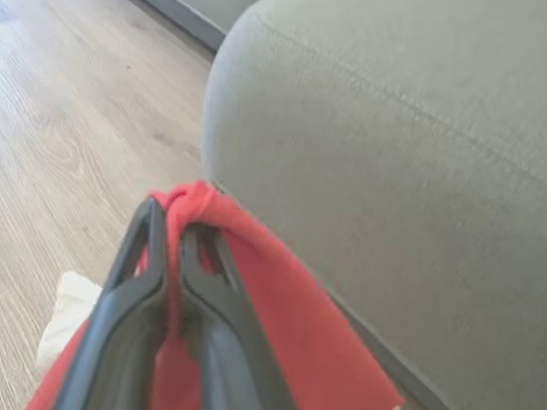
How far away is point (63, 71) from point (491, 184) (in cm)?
86.2

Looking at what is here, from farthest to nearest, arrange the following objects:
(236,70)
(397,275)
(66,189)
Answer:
1. (66,189)
2. (236,70)
3. (397,275)

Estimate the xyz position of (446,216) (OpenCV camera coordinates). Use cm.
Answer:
(13.0, 0.8, 40.3)

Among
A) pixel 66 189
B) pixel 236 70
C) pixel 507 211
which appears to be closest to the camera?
pixel 507 211

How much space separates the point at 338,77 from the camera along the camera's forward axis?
0.441m

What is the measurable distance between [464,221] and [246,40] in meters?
0.276

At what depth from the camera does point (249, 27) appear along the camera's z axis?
19.98 inches

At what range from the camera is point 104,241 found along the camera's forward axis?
0.677 m

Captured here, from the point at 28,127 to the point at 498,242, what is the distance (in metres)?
0.763

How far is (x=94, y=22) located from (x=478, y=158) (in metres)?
1.008

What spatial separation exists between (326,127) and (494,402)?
265mm

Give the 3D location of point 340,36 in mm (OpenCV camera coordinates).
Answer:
(63, -160, 459)

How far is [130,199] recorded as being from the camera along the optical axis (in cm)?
73.8

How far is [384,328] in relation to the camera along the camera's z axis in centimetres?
49.9

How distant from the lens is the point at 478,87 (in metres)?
0.410

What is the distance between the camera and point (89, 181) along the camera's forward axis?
2.467 ft

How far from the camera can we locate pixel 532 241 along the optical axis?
1.221 ft

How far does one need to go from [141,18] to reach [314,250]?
876mm

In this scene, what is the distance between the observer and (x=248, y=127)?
0.524 meters

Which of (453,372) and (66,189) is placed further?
(66,189)

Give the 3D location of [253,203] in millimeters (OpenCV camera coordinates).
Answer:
(-26, -3, 575)

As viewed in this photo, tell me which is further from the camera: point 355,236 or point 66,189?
point 66,189

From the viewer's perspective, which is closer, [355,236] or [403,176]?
[403,176]
